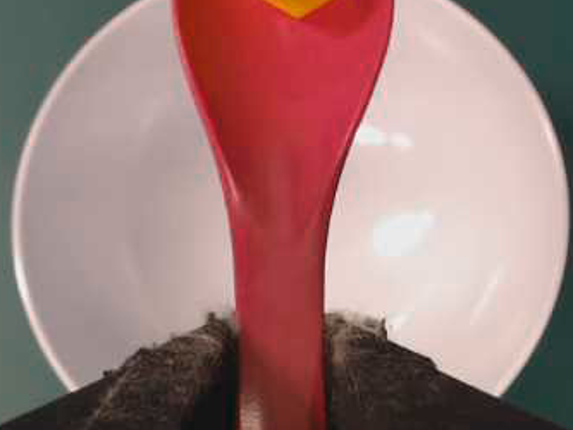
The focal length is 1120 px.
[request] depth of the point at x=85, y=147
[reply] About 13.2 inches
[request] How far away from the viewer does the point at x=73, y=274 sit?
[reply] About 12.8 inches
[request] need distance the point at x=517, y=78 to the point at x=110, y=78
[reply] About 4.7 inches
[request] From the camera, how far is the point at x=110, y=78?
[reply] About 13.2 inches
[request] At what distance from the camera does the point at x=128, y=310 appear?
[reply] About 13.3 inches
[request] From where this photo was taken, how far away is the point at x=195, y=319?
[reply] About 13.9 inches
